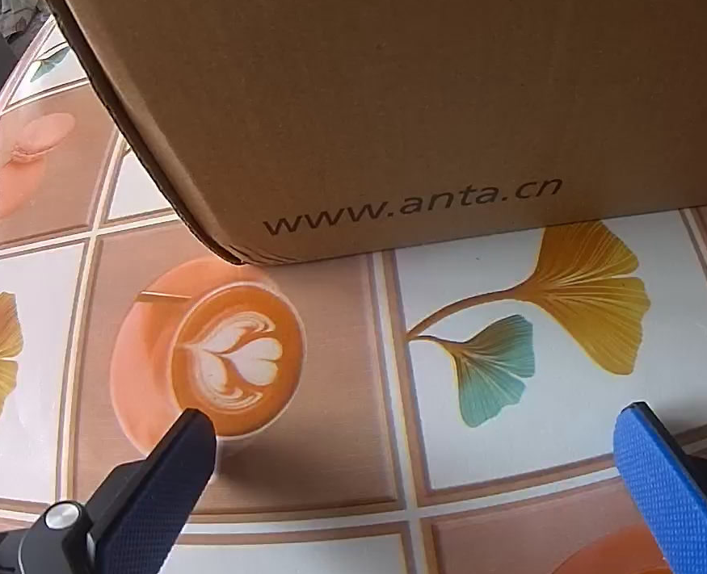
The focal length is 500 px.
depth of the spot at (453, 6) The camera is 6.9 centimetres from the spot at (453, 6).
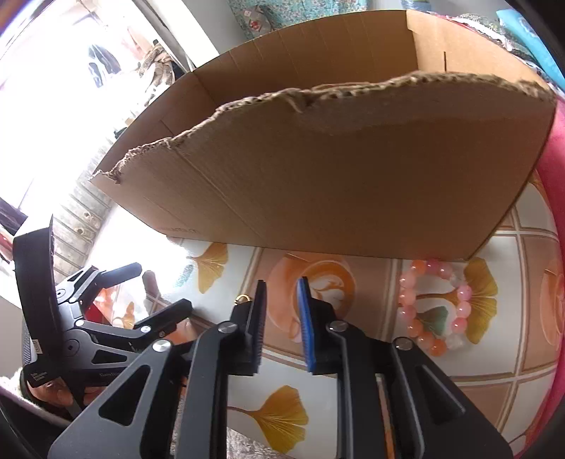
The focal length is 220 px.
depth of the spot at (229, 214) The camera is 12.6 centimetres from the spot at (229, 214).
